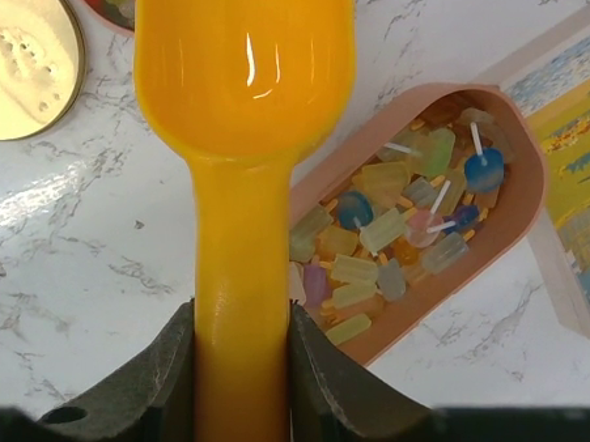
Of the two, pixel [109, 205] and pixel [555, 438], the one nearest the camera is pixel [555, 438].
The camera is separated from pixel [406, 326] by 30.0 cm.
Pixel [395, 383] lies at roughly 36.4 cm from the camera.
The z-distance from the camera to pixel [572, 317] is 36.6 cm.
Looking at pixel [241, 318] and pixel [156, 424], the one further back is pixel [241, 318].
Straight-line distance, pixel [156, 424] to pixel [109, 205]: 22.5 cm.
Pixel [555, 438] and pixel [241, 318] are 8.9 cm apart.
